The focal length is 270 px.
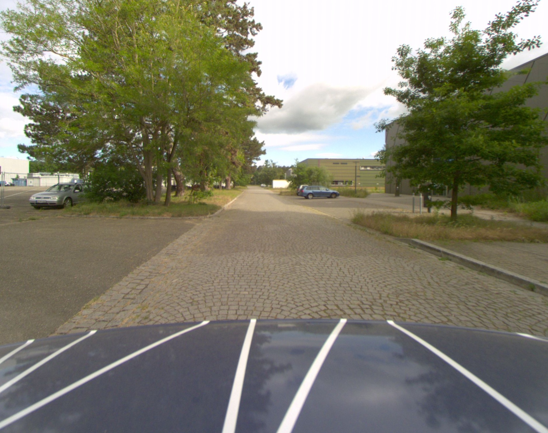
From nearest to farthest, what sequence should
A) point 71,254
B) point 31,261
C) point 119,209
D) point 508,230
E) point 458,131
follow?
point 31,261 → point 71,254 → point 458,131 → point 508,230 → point 119,209

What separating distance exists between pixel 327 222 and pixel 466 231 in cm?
498

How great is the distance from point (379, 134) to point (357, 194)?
73.8 feet

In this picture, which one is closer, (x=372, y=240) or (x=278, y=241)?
(x=278, y=241)

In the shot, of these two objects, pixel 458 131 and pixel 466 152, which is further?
pixel 458 131

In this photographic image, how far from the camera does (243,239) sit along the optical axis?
809 cm

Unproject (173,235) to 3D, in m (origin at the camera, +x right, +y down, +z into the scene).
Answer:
(-3.28, 0.60, 8.46)

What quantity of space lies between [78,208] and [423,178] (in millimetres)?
15565

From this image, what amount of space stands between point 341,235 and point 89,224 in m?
9.55

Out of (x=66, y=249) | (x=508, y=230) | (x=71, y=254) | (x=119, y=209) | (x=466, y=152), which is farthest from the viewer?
(x=119, y=209)

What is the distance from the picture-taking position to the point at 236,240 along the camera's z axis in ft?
26.0

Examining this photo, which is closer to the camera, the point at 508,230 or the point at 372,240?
the point at 372,240

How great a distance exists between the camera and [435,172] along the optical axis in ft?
28.6

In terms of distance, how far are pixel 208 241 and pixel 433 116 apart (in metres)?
7.91

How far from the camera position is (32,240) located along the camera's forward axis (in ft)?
23.2

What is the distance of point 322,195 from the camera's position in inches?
1183

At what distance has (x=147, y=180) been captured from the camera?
1353cm

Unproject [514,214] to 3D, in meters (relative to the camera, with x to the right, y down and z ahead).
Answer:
(12.14, -0.23, 14.67)

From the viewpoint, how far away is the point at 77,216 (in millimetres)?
11198

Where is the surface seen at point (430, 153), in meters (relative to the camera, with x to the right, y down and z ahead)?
(5.43, -2.27, 9.63)

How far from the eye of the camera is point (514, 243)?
743 centimetres

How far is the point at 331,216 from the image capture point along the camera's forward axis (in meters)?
15.1

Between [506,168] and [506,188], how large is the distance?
129cm
